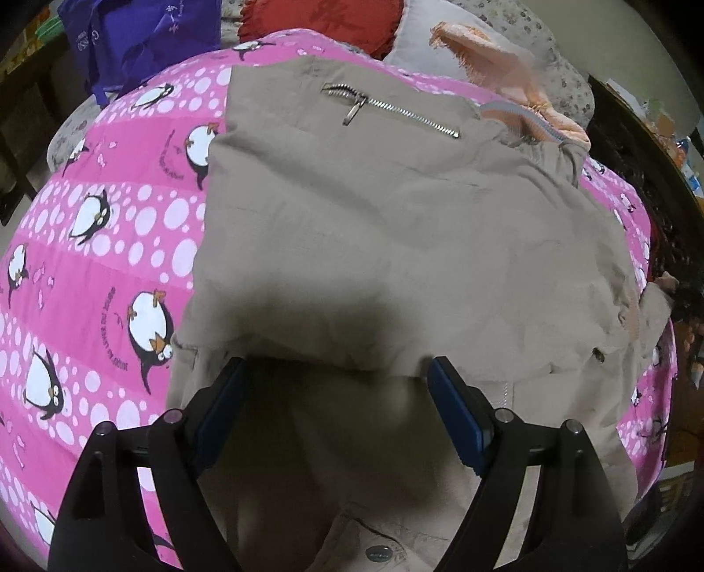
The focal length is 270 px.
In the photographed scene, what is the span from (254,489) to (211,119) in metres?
0.250

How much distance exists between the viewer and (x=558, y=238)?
0.172m

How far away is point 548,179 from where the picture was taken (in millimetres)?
167

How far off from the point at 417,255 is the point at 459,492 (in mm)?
139

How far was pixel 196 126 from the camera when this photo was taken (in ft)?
0.550

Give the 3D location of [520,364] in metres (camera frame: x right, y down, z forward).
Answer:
(0.119, 0.050, 0.143)

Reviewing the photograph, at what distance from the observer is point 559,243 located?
0.562 feet

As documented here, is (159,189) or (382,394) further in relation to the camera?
(159,189)

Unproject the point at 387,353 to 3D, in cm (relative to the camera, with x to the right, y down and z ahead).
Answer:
(2.4, 3.2, 12.7)

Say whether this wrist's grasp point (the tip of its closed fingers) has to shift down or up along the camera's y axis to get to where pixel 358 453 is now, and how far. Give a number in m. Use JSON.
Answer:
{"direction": "down", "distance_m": 0.045}

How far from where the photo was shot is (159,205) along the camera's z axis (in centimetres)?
15.4

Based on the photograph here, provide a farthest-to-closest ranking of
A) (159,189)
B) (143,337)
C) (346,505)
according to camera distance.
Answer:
(159,189) → (143,337) → (346,505)

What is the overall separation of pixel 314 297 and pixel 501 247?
13.2 centimetres

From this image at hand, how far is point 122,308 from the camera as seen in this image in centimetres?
13.1

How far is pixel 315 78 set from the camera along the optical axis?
148mm

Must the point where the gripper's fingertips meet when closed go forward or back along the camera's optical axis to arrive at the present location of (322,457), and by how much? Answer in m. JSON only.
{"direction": "back", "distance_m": 0.019}

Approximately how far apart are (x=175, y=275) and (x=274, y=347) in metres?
0.083

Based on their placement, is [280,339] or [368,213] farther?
[368,213]

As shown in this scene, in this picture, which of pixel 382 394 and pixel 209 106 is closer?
pixel 382 394

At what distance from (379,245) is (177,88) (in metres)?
0.243

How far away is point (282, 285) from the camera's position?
123mm

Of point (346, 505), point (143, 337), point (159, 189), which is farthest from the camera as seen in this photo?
point (159, 189)

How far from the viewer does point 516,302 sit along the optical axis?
0.154m

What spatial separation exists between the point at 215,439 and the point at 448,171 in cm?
19.6

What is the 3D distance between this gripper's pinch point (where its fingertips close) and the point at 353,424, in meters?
0.034

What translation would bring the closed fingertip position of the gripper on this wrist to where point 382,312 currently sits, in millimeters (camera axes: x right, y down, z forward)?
(22, -23, 1)

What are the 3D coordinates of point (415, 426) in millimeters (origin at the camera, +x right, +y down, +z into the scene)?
(39, 69, 120)
